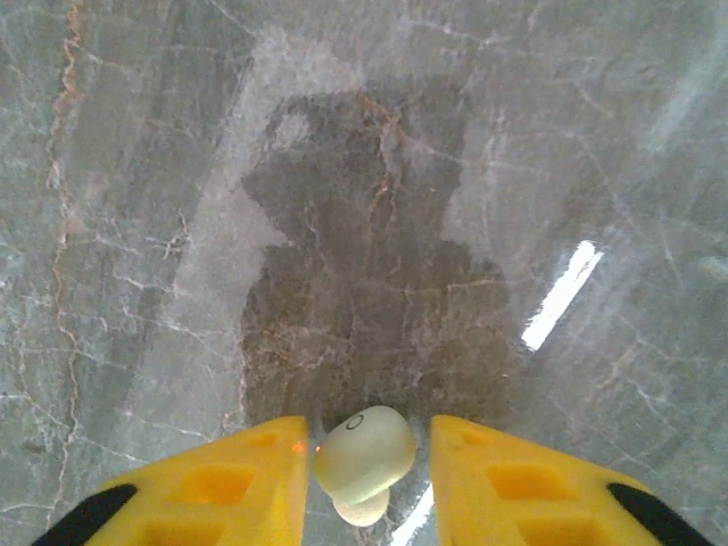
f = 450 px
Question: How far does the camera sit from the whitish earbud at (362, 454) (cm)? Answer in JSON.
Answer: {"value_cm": 8.6}

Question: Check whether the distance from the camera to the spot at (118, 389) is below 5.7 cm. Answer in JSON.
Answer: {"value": false}

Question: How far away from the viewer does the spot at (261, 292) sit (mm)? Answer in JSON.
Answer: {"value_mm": 90}

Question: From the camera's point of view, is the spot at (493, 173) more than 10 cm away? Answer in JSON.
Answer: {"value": false}

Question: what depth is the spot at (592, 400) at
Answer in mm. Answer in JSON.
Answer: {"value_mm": 94}

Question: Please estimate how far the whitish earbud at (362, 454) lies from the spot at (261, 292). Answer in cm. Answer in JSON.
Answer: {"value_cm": 3.7}

